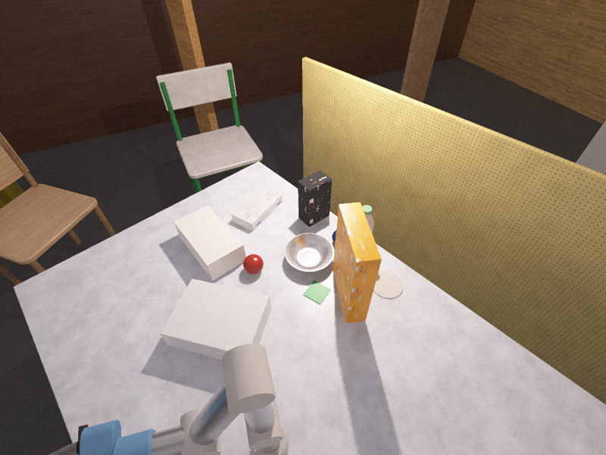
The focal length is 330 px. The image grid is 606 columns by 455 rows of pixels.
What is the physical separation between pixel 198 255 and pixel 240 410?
666mm

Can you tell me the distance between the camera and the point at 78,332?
3.033 feet

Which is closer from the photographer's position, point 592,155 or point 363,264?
point 363,264

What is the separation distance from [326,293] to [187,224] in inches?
19.92

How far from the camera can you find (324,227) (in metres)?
1.19

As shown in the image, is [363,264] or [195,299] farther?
[195,299]

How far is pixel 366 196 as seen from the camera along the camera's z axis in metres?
1.48

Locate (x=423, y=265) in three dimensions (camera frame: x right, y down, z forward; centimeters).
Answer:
(51.8, 16.5, 143.4)

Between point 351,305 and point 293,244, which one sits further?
point 293,244

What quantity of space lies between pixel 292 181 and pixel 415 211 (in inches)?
52.89

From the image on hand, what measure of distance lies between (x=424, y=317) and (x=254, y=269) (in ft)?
1.69

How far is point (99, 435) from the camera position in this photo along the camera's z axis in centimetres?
51.5

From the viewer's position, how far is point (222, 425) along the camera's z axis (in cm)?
47.7

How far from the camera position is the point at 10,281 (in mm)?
1913

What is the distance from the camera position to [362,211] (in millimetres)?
841

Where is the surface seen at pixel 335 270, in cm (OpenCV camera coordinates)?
(10.0, 13.0, 100.6)

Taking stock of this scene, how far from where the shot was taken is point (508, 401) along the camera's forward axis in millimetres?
793
